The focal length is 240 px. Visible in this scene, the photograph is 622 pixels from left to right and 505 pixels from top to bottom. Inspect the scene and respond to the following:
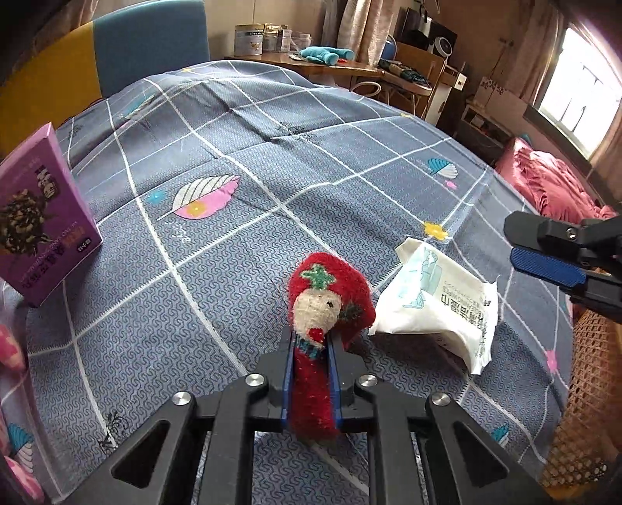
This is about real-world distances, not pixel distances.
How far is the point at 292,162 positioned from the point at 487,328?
24.2cm

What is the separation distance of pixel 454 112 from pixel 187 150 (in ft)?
8.335

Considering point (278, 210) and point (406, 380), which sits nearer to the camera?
point (406, 380)

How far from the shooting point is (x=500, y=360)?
0.139 meters

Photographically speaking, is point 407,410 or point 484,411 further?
point 484,411

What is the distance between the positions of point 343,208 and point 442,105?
2197 mm

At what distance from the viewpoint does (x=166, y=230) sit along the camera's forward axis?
0.171m

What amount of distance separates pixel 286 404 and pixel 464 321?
0.423ft

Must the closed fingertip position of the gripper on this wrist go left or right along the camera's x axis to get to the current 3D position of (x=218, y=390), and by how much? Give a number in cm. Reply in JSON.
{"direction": "left", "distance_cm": 5.1}

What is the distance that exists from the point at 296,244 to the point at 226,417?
0.456 ft

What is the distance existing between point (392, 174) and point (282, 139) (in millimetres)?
139

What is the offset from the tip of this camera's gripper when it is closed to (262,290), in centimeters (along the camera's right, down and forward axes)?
(-3.1, -2.2, 2.6)

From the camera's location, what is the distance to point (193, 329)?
0.135m

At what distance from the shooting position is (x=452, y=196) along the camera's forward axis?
0.258 metres

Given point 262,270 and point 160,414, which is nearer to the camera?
point 160,414

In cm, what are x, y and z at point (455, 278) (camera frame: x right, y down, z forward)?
(10.7, 0.5, 15.1)

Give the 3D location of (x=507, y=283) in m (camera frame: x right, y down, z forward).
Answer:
(0.211, 0.014, 0.188)

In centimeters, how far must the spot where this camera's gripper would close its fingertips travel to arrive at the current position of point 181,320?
8.2

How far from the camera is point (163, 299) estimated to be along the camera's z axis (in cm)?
14.1

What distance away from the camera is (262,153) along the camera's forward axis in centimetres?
24.1

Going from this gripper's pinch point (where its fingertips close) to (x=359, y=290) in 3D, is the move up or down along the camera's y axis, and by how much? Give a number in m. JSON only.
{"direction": "up", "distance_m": 0.025}

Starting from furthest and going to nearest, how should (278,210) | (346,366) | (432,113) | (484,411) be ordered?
(432,113) > (278,210) > (484,411) > (346,366)

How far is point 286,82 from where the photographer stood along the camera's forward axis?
0.424 meters

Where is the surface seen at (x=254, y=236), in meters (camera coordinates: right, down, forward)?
(-0.042, -0.026, 0.180)

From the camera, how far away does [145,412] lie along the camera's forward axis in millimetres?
98

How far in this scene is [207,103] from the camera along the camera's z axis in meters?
0.272

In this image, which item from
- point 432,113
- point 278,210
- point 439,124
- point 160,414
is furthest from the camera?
point 439,124
